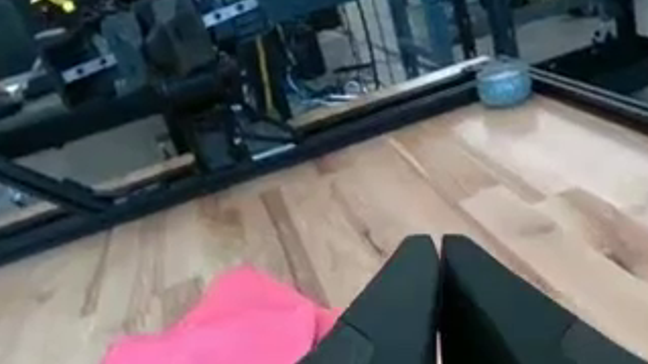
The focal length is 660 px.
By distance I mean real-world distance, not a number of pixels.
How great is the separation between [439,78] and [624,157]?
1.203ft

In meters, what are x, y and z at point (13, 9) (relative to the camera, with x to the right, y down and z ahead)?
(-2.095, -1.173, 4.548)

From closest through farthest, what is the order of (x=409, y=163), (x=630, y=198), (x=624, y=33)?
(x=630, y=198), (x=409, y=163), (x=624, y=33)

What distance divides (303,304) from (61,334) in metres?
0.25

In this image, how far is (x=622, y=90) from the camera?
2.64 m

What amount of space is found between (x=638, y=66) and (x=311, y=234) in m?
2.51

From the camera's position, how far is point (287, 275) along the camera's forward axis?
52.5cm

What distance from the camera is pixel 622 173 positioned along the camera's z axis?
518 mm

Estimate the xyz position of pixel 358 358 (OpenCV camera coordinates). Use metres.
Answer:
(0.003, 0.017, 0.065)

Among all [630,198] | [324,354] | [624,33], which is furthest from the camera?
[624,33]

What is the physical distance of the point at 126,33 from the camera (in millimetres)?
524

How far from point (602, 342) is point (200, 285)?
0.51 meters

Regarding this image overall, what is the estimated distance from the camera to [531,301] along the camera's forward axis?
77 mm

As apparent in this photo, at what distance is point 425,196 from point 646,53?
256.6 cm

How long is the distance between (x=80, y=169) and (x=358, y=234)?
578 millimetres

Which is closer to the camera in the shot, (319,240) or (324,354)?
(324,354)

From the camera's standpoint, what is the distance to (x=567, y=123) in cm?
64.7

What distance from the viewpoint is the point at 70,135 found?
39.99 inches

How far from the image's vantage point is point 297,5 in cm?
106.6

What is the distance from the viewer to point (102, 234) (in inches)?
28.68

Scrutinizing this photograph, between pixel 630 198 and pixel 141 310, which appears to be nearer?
pixel 630 198

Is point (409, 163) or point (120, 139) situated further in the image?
point (120, 139)

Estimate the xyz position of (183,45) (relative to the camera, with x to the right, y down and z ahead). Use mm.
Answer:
(-113, -111, 540)
